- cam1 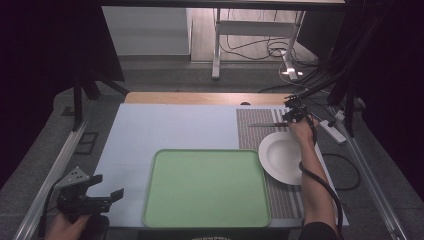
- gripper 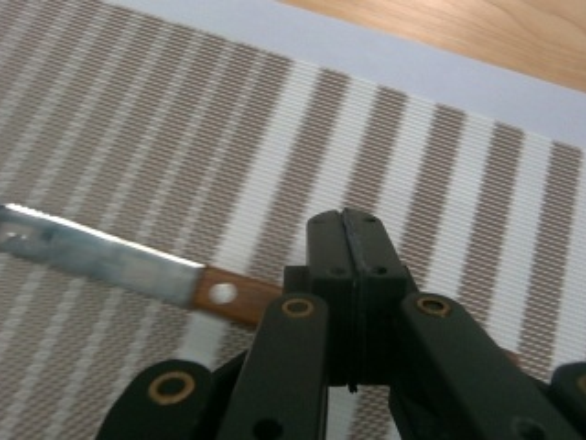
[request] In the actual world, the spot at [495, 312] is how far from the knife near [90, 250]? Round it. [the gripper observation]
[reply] About 13 cm.
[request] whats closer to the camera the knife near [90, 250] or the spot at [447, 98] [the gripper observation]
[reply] The knife near [90, 250].
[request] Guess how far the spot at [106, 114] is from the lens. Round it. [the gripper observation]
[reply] About 14 cm.
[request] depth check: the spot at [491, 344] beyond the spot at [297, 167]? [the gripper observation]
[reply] Nope.
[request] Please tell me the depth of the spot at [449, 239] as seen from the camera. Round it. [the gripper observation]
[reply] About 14 cm.
